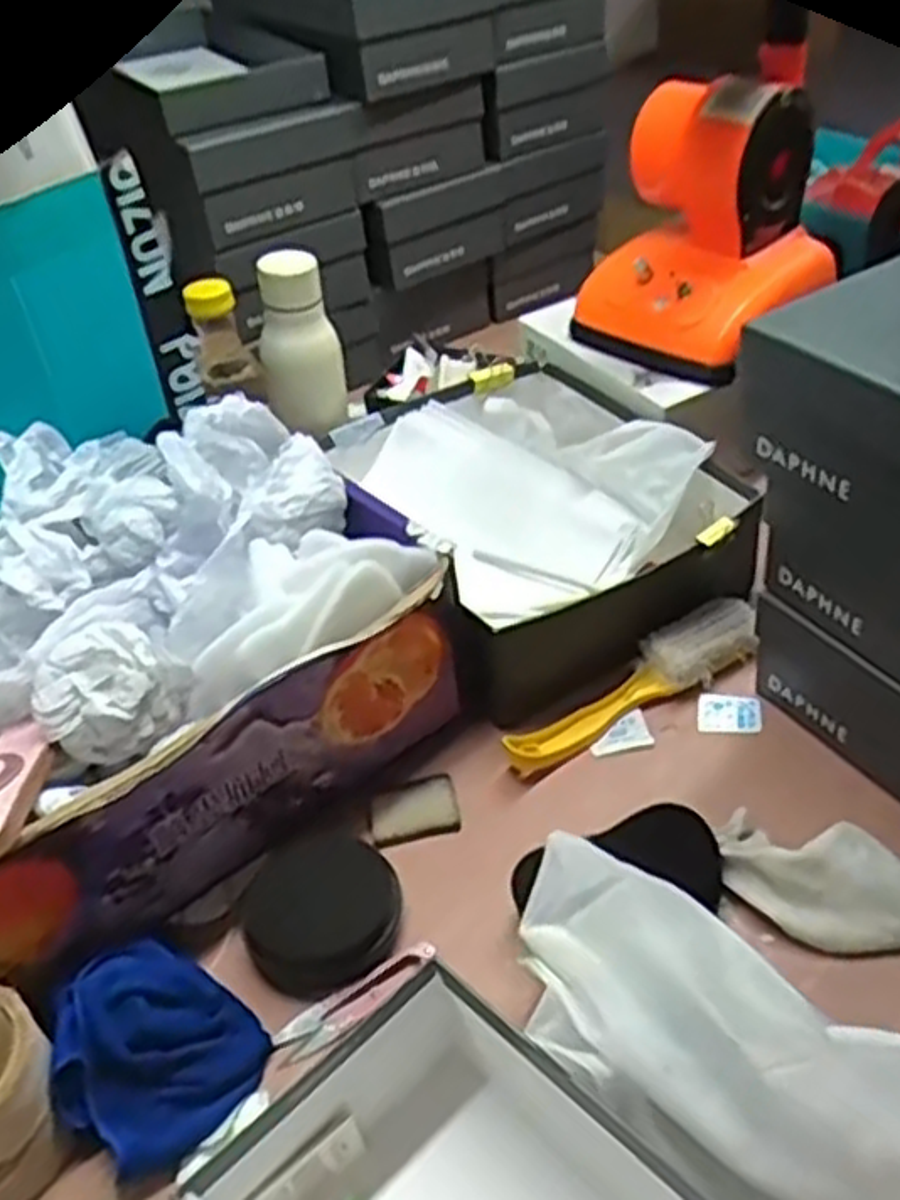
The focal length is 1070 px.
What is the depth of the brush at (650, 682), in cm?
78.5
